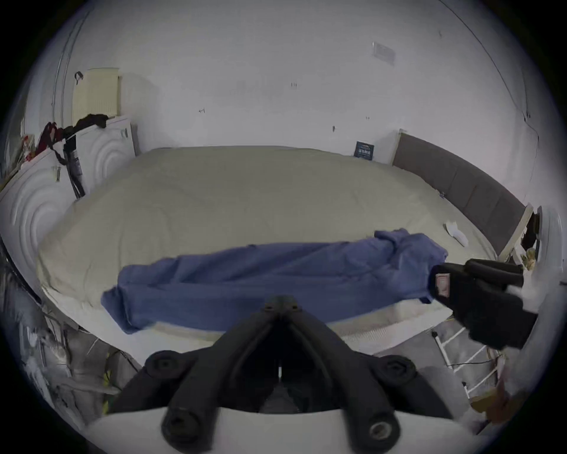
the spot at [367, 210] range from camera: 0.492 metres
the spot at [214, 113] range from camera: 0.965 metres
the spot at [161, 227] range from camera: 0.330 metres
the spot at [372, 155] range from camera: 1.254 metres
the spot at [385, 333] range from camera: 0.215 metres
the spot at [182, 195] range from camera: 0.444 metres
